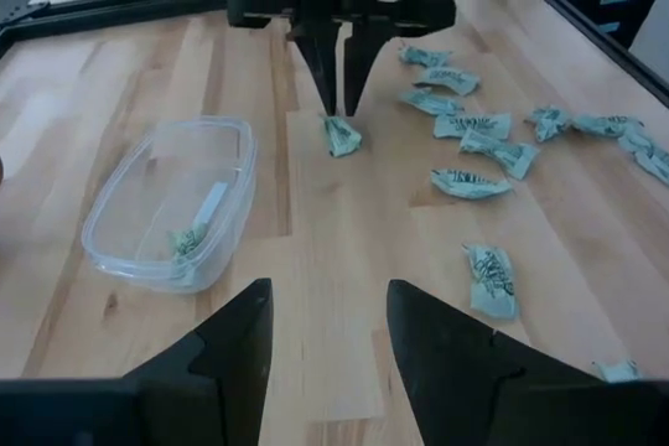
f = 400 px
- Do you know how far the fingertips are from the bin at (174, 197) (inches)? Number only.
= 10.1
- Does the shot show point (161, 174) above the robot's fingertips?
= yes
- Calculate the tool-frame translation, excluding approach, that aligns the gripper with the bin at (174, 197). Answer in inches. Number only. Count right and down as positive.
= (-4.4, 1.4)
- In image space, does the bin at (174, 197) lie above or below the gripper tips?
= above
